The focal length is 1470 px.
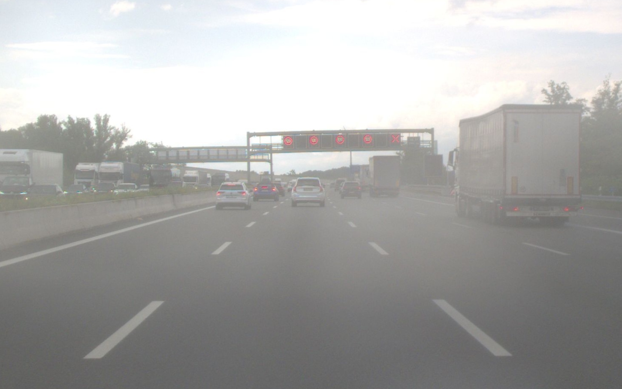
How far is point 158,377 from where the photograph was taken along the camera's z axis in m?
11.3

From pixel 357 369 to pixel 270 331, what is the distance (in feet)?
9.57

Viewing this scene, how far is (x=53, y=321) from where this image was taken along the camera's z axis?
51.1 feet

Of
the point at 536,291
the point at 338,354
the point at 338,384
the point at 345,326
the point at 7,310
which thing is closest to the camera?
the point at 338,384

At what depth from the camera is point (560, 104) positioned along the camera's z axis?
153 ft

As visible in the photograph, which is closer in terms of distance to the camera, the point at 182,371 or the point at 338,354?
the point at 182,371

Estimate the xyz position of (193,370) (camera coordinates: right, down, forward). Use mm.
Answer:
(-929, 1382, 11611)

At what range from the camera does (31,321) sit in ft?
51.5

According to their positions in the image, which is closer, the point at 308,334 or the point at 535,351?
the point at 535,351

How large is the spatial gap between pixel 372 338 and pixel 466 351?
148 cm

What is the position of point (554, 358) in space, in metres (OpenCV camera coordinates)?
(2.08, 1.39, 12.57)

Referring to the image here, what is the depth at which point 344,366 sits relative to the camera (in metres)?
12.0

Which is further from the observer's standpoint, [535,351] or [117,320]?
[117,320]

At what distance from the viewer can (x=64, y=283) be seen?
2143 centimetres

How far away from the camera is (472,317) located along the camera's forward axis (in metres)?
16.2

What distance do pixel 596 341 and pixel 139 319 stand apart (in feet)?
16.1

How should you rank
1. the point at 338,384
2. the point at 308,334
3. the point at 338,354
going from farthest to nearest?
the point at 308,334 → the point at 338,354 → the point at 338,384

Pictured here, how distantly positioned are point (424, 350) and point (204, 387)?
2.88m

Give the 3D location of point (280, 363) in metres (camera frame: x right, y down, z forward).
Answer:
(-0.25, 1.39, 12.17)

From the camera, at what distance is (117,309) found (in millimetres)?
17133

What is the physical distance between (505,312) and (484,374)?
5.69 meters

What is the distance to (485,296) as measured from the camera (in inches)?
752

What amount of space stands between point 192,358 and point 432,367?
2.01 metres
